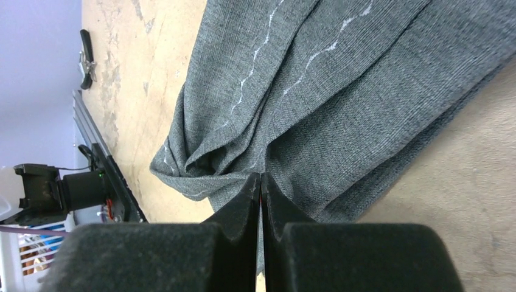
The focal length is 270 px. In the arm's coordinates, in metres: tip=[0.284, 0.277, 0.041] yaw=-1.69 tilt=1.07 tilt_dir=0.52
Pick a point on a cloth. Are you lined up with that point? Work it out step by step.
Cloth: at (330, 81)
Spot straight below the gripper: (276, 174)
Offset right in the picture ≈ 0.036 m
Offset up in the picture ≈ 0.050 m
Picture right, in the arm's axes = (cos(yaw), sin(yaw)) = (cos(-1.69), sin(-1.69)) = (-0.119, -0.993)
Picture up, in the arm's axes = (-sin(yaw), cos(yaw)) = (0.993, -0.119)
Move = offset right × picture right + offset up × picture up = 0.036 × (-0.119, -0.993) + 0.050 × (0.993, -0.119) = (0.045, -0.042) m
Goal = tip + move = (0.284, 0.277) + (0.045, -0.042) = (0.329, 0.235) m
Distance to move = √(0.045² + (-0.042)²) = 0.062 m
Lined up (within 0.02 m)? 0.062 ≥ 0.02, so no
